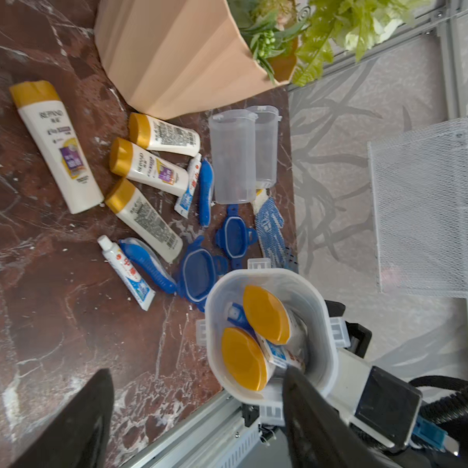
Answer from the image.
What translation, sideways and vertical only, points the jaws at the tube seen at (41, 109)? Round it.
15 cm to the left; 7 cm up.
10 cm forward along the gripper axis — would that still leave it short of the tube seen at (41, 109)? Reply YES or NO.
YES.
